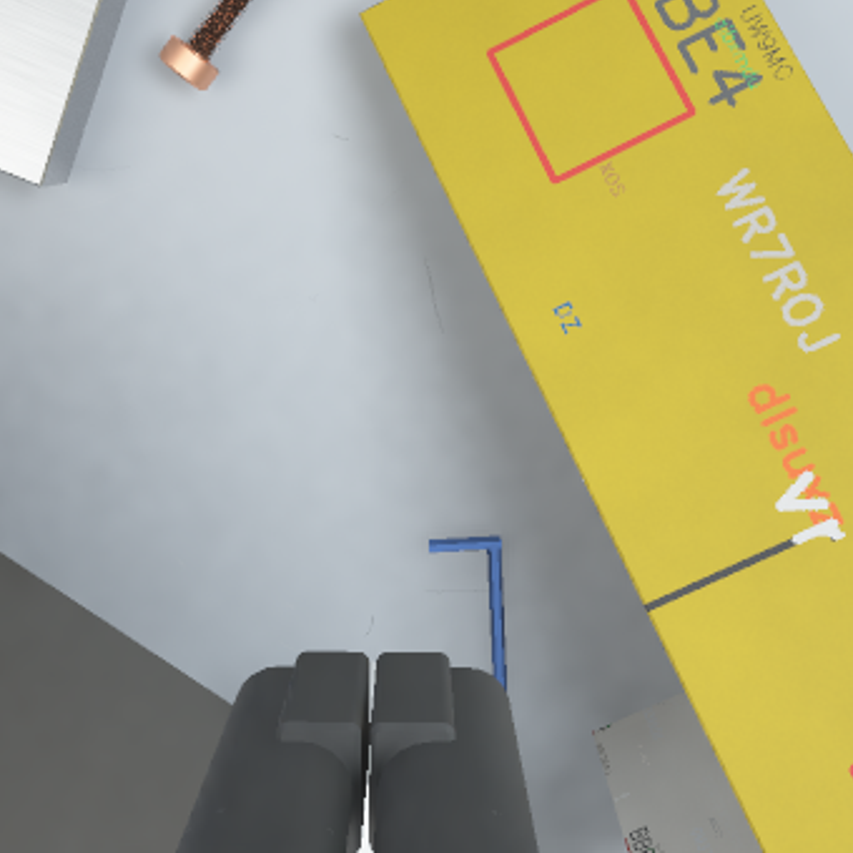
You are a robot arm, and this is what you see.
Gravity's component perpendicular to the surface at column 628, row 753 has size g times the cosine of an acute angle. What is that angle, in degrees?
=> approximately 90 degrees
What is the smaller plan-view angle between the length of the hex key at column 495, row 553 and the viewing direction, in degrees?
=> approximately 0 degrees
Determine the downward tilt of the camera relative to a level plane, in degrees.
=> approximately 74 degrees
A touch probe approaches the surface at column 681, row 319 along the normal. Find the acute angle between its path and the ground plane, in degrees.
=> approximately 65 degrees
